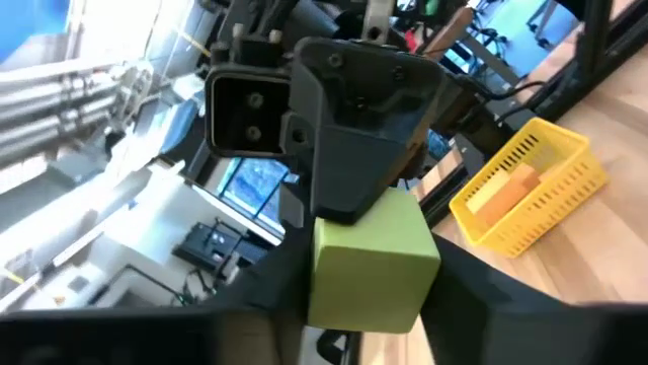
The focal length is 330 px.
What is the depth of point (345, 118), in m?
0.111
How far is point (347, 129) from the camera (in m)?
0.104
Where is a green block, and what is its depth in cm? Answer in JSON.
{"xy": [377, 262], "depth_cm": 7.9}
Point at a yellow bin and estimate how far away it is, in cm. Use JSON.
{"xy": [545, 146], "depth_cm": 40.9}
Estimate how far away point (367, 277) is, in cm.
8.2
